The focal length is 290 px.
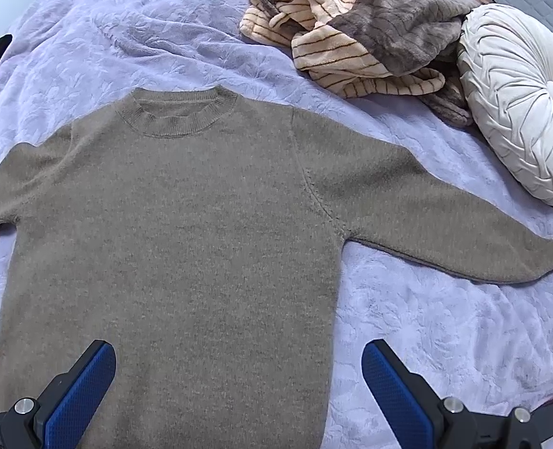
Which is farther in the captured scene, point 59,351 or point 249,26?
point 249,26

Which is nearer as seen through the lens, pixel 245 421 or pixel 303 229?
pixel 245 421

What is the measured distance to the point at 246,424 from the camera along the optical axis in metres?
0.216

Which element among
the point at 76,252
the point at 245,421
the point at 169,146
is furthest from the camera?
the point at 169,146

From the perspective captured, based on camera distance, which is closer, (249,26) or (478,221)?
(478,221)

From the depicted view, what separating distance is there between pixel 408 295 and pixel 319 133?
219 mm

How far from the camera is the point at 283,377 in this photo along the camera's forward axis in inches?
9.38

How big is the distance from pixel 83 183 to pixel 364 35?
395 millimetres

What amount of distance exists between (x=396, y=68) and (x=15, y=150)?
550 mm

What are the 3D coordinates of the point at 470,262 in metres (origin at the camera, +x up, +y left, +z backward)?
(-0.037, -0.239, -0.299)

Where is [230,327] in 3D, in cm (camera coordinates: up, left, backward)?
(-9.5, 4.1, -25.5)

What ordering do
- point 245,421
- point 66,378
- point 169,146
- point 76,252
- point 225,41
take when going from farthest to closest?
point 225,41 → point 169,146 → point 76,252 → point 245,421 → point 66,378

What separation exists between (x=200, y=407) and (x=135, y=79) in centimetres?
45.8

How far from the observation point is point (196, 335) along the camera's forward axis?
24.9 cm

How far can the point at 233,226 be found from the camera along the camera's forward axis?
0.301 metres

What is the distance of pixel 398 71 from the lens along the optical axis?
321mm

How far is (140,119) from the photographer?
1.143 feet

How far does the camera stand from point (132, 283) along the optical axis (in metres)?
0.267

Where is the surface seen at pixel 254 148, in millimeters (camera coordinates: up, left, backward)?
(92, 25, -347)

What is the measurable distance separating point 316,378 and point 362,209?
18.6 cm

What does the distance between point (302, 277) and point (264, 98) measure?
0.839 ft

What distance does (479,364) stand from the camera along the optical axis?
24.9cm

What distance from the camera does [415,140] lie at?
0.366 m
